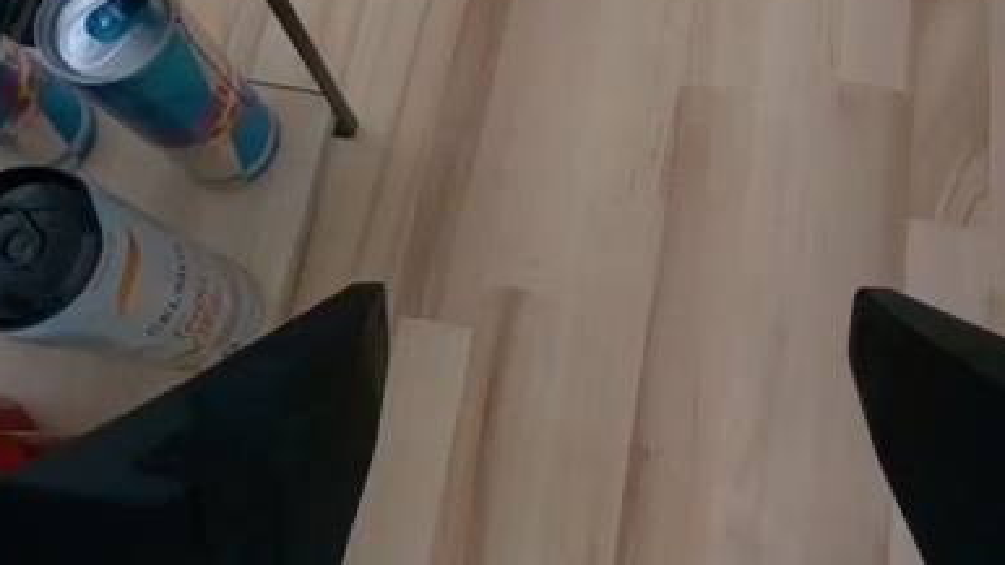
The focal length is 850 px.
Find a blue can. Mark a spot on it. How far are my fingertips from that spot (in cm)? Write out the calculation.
Where the fingertips would meet: pixel (643, 335), depth ≈ 11.0 cm
Blue can: pixel (139, 58), depth ≈ 31.1 cm
Ahead = object depth − fingertip depth = 31.1 − 11.0 = 20.1 cm
Right of the fingertips ≈ -16.8 cm
Down from the fingertips ≈ -6.7 cm
Distance = √(ahead² + right² + down²) = √(20.1² + (-16.8)² + (-6.7)²) = 27.0 cm
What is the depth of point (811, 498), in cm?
43.9
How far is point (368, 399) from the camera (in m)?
0.094
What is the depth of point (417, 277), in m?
0.470
